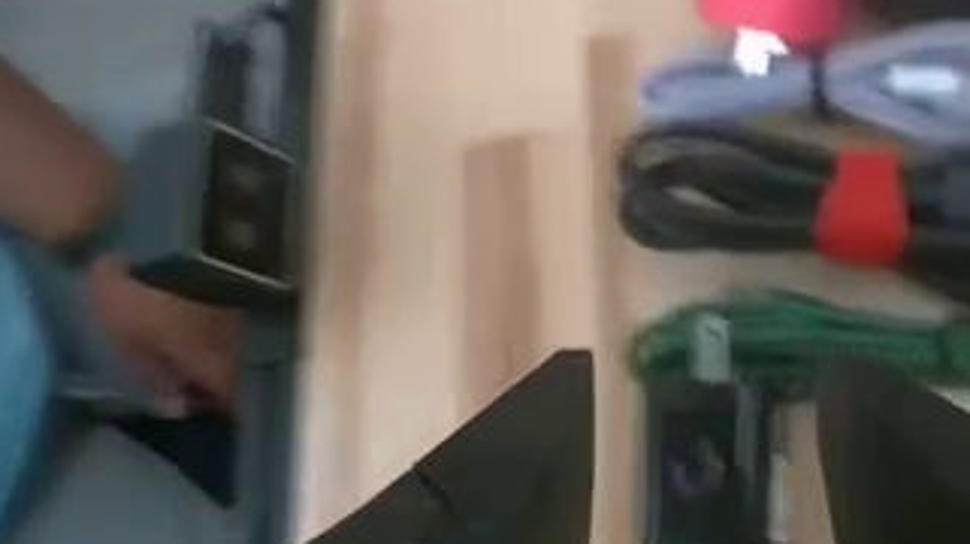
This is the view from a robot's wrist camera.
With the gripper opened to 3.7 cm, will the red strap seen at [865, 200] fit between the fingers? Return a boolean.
true

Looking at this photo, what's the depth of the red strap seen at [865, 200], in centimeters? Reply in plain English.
In this image, the depth of the red strap seen at [865, 200] is roughly 22.7 cm.

